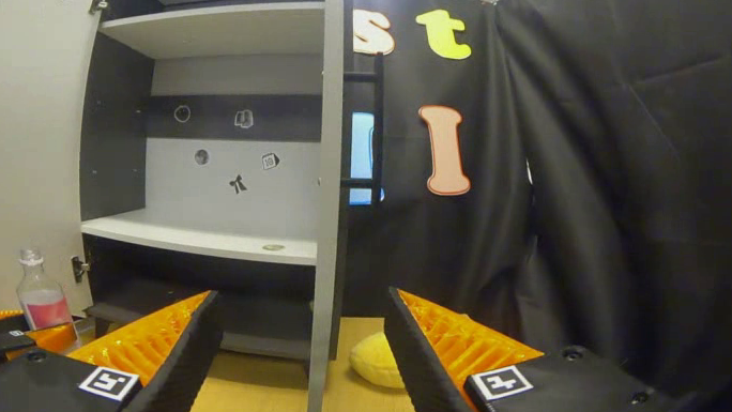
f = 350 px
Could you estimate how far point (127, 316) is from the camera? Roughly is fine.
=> About 555 mm.
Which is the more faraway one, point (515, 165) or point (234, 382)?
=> Point (515, 165).
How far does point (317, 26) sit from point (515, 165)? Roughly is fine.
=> About 847 mm.
